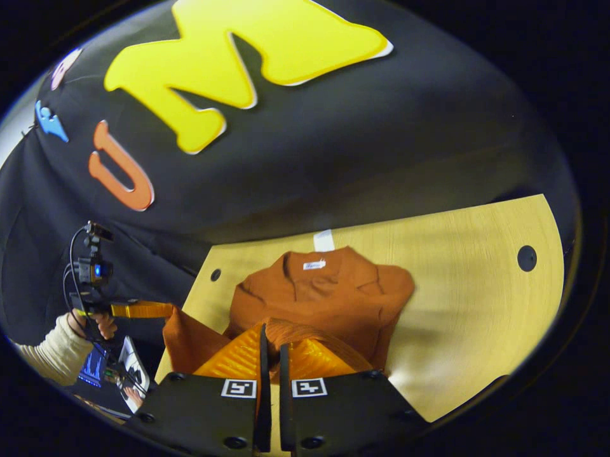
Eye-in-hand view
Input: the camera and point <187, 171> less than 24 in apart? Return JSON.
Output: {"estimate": true}
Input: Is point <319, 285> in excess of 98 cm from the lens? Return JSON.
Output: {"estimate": false}
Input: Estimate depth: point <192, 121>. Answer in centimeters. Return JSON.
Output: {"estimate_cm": 22.1}
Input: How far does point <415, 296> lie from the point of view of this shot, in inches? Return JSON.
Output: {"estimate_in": 11.9}
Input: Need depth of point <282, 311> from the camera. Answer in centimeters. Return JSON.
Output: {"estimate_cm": 39.3}
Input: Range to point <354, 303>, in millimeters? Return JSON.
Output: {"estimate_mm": 334}
